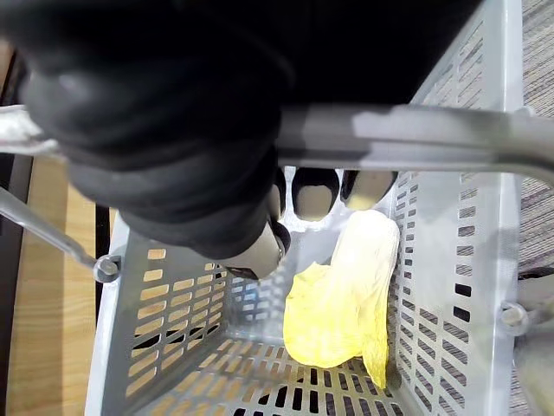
1. Looking at this photo, what's the depth of the point at (464, 289)? Give it in millimeters.
165
2. Work out which of the point at (222, 303) and the point at (388, 261) is closer to the camera.
point at (388, 261)
3. Which is the more distant of the point at (492, 280) and the point at (317, 351)?
point at (317, 351)
4. Estimate the distance between the camera and the point at (498, 109). Give it in millimeters.
133
